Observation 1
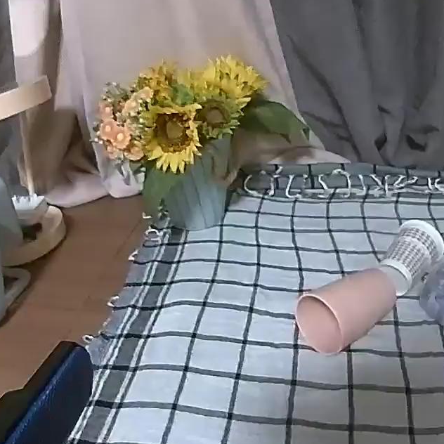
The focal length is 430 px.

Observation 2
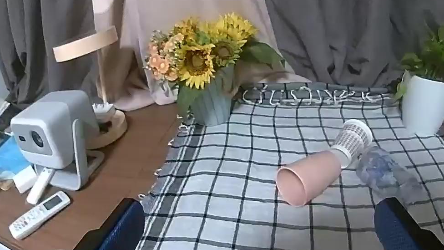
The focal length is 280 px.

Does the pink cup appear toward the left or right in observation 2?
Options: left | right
right
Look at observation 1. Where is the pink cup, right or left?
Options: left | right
right
